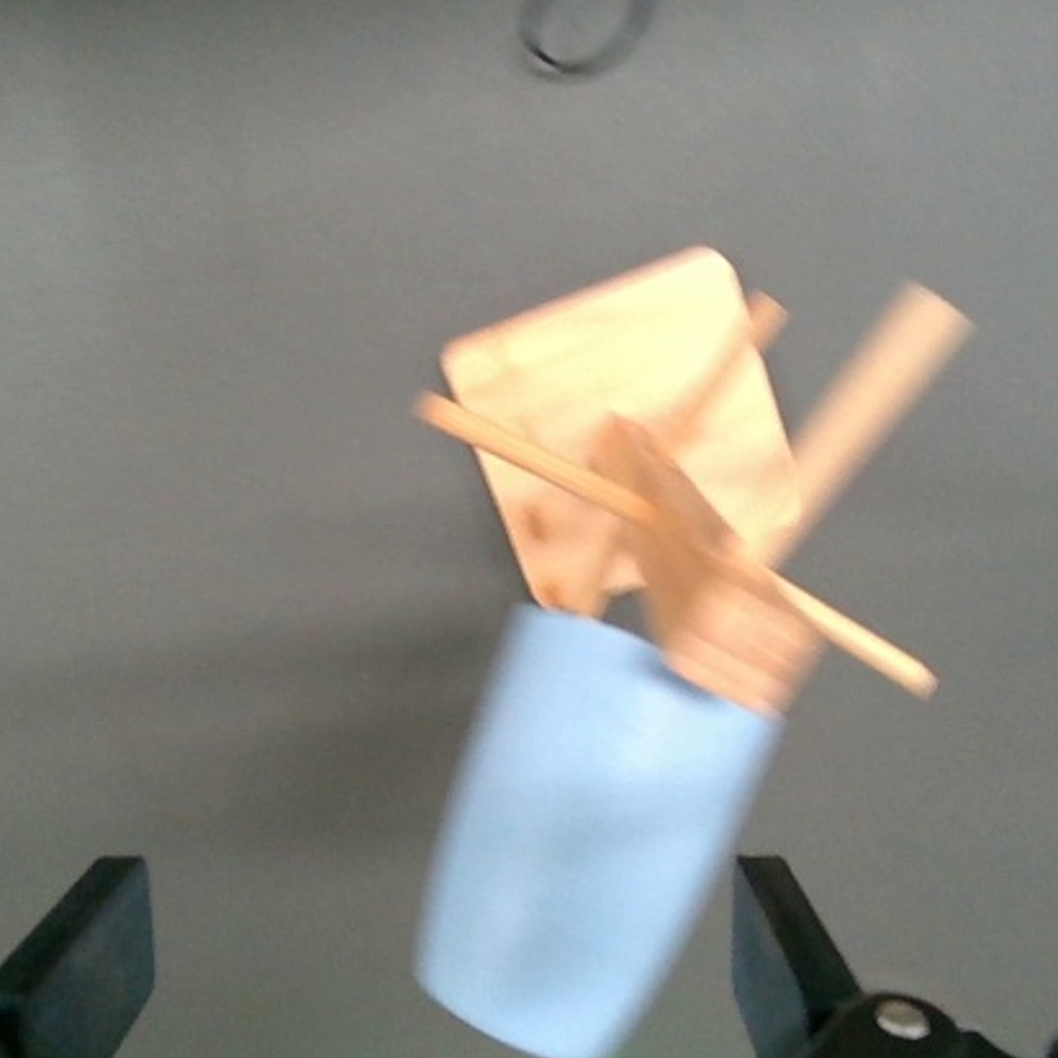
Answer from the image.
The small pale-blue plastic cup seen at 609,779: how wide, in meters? Just about 0.075 m.
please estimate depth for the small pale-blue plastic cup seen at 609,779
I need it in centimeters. Around 25.0 cm.
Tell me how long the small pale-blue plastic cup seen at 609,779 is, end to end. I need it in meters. 0.112 m end to end.
